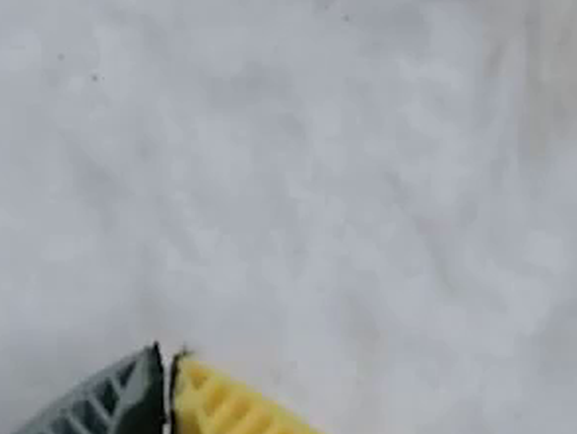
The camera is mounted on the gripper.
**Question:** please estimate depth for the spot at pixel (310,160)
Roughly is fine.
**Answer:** 6 inches

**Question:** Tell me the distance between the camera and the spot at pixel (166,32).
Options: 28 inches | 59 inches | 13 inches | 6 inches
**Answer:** 6 inches

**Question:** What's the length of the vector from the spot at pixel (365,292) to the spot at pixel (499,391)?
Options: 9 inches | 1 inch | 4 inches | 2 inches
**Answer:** 1 inch

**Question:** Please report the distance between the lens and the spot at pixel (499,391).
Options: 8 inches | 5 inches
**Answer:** 5 inches

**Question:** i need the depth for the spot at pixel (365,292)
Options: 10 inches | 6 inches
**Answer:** 6 inches

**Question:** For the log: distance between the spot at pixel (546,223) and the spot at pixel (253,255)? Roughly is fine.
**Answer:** 2 inches

